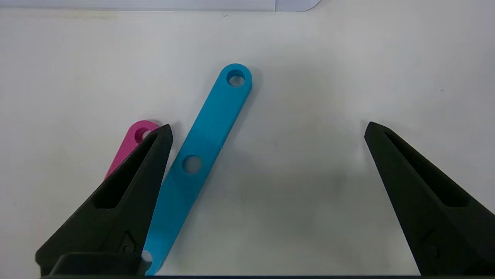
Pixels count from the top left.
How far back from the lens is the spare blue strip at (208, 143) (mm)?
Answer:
That's 132 mm.
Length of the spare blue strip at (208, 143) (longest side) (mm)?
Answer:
It's about 106 mm long.
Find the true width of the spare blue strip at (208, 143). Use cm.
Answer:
1.9 cm wide.
